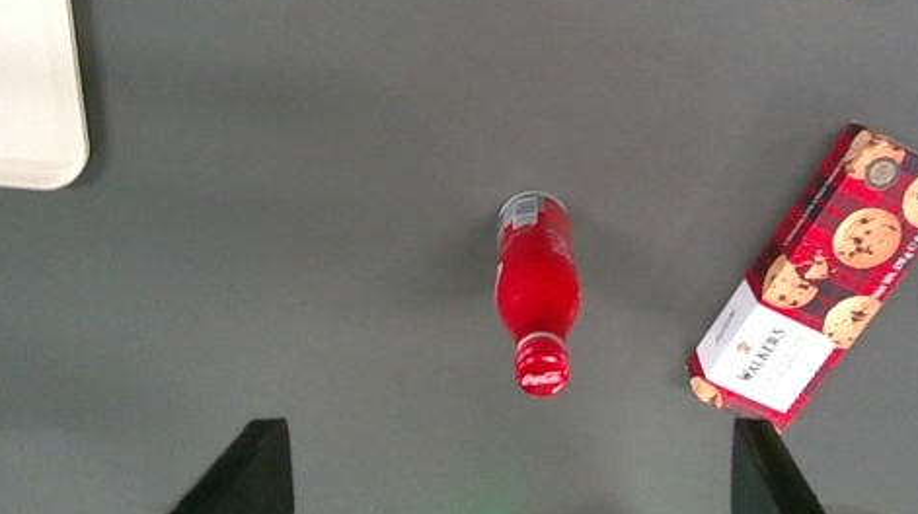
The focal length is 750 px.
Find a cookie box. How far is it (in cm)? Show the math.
Position in the image: (829, 275)
Endpoints: (736, 410), (912, 153)
Span in the image = sqrt((912 - 736)^2 + (410 - 153)^2) = 311 px
True span: about 23.4 cm
Depth = focal length * true span / span in the image = 750 * 23.4 / 311 = 56.4 cm
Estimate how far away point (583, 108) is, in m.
0.531
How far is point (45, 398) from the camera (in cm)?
60.3
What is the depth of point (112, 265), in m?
0.562
